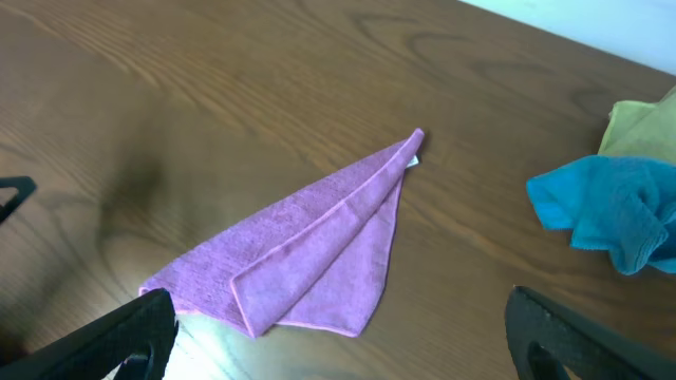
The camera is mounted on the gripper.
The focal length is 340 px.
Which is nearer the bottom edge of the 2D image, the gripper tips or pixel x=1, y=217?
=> the gripper tips
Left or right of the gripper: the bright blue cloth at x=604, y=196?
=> right
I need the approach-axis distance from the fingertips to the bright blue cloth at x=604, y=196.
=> 269 millimeters
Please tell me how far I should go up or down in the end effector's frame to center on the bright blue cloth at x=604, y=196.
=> down: 94 millimeters
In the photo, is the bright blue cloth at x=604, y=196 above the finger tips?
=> yes
